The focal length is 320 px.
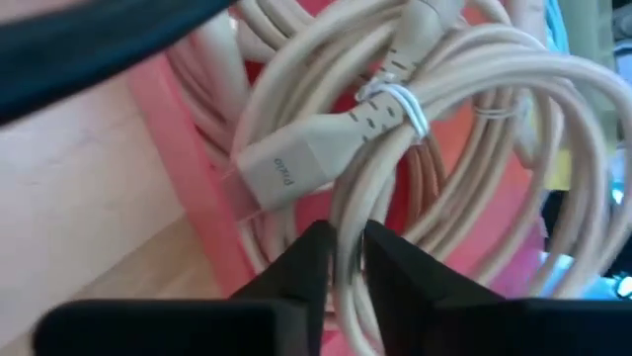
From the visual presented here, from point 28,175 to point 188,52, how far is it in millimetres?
71

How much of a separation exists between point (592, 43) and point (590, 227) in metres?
0.315

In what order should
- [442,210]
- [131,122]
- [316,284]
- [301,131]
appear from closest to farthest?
[316,284]
[301,131]
[131,122]
[442,210]

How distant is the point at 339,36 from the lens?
10.6 centimetres

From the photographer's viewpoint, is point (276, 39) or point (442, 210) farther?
point (442, 210)

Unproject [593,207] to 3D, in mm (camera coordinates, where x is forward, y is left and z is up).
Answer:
(135, -118, -11)

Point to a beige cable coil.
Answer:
(434, 129)

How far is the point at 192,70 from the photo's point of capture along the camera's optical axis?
4.50 inches

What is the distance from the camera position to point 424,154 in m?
0.182

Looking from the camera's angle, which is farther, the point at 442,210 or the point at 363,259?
the point at 442,210

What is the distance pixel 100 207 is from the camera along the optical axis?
0.125 m

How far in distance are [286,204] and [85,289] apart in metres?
0.088

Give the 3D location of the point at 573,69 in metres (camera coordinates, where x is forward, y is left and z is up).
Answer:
(0.111, -0.089, 0.039)

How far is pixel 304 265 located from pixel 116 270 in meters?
0.098

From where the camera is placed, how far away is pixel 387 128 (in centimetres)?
9.8

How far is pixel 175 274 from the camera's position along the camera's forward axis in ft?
0.464

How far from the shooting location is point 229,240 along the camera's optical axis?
122 mm

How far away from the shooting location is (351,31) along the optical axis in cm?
10.6
